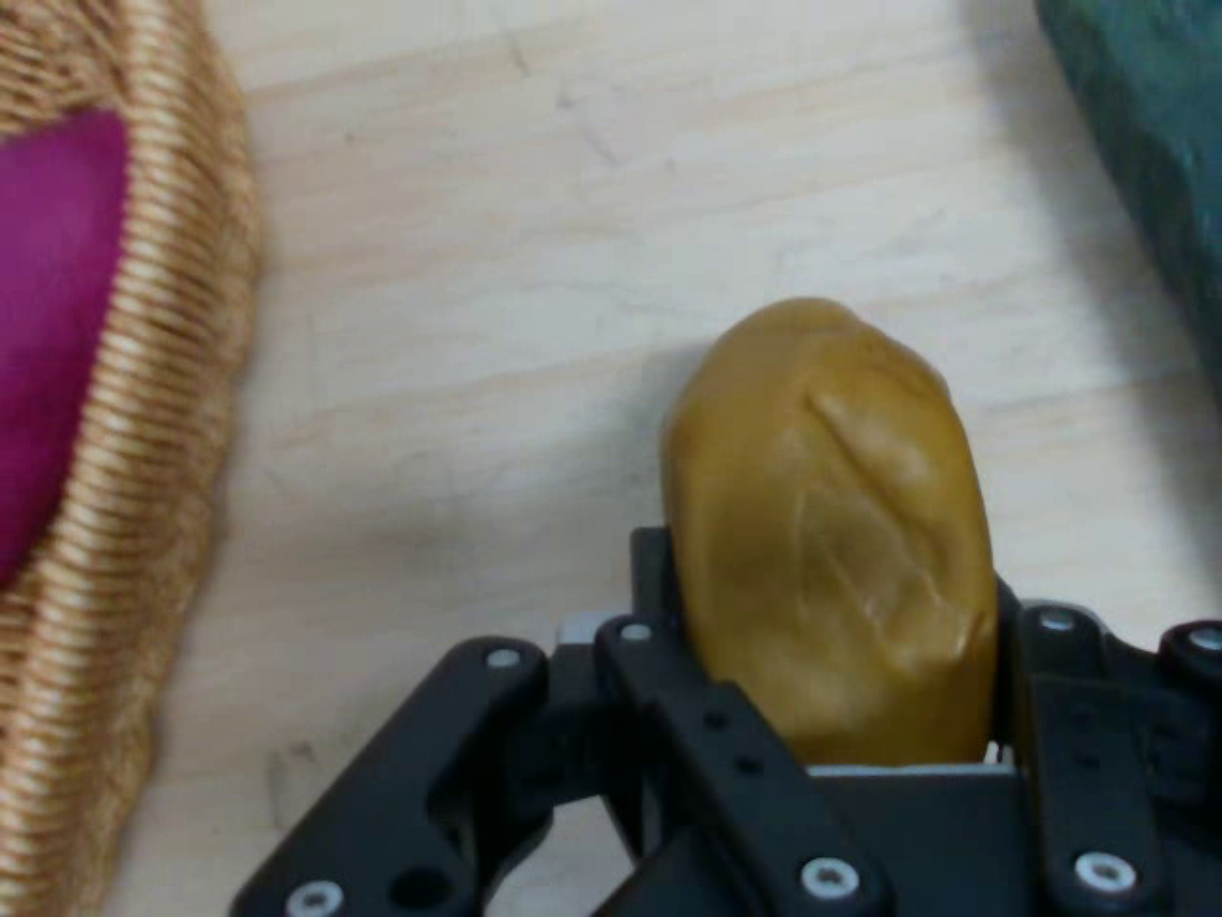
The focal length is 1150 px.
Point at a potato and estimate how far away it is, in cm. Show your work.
Location: (833, 554)
Opposite edges: (674, 565), (983, 513)
Size in pixels = √((983 - 674)² + (565 - 513)²) = 313 px
True size ≈ 4.2 cm
Depth = focal length · true size / size in pixels = 1150 · 4.2 / 313 = 15.4 cm
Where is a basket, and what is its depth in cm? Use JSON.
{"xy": [184, 381], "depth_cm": 20.2}
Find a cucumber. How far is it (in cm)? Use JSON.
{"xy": [1150, 132], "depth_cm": 19.9}
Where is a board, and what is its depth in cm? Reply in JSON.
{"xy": [497, 287], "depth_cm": 24.9}
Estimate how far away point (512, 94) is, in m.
0.25
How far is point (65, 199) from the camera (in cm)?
20.8
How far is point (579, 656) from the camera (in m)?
0.16
